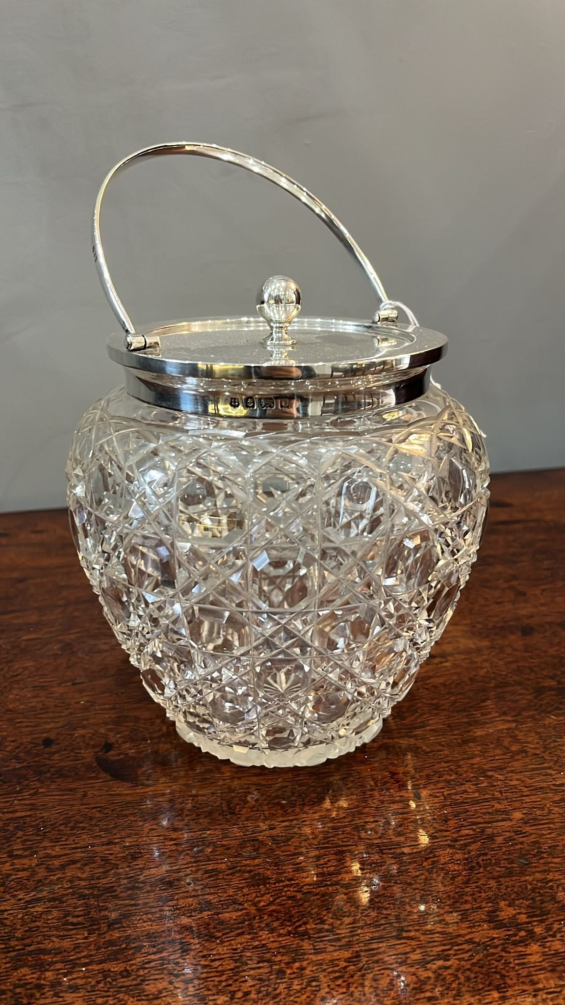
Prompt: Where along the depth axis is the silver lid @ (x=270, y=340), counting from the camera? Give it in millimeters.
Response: ~361 millimeters

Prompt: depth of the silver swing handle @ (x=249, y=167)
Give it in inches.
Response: ~16.2 inches

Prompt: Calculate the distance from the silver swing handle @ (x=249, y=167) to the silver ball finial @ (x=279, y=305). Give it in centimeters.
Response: ~8.3 centimeters

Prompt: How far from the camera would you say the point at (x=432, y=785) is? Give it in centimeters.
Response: ~37.2 centimeters

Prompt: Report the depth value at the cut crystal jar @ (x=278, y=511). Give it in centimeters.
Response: ~33.1 centimeters

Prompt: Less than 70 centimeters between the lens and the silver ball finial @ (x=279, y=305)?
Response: yes

